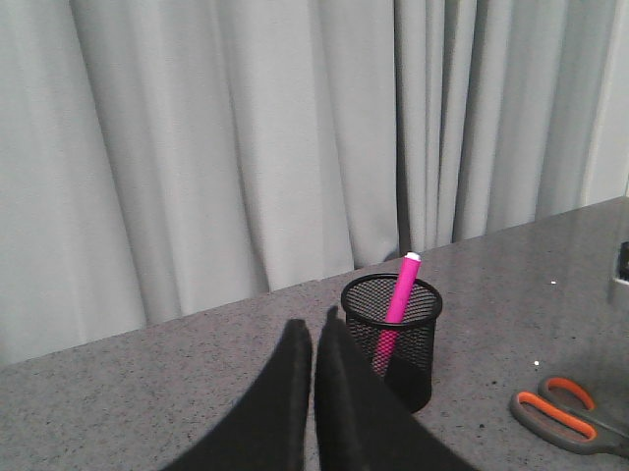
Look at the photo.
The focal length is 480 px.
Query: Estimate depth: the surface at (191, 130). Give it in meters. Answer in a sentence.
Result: The surface at (191, 130) is at a depth of 0.508 m.
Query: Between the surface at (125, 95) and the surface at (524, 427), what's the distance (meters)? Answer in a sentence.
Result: The estimated distance from the surface at (524, 427) to the surface at (125, 95) is 0.479 m.
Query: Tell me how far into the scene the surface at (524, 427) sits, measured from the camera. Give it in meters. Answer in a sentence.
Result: The surface at (524, 427) lies at roughly 0.412 m from the camera.
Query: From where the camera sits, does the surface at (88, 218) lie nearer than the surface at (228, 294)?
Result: yes
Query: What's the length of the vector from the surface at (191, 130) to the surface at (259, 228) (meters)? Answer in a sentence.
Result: A straight line from the surface at (191, 130) to the surface at (259, 228) would be 0.158 m long.
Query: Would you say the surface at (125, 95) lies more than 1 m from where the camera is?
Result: no
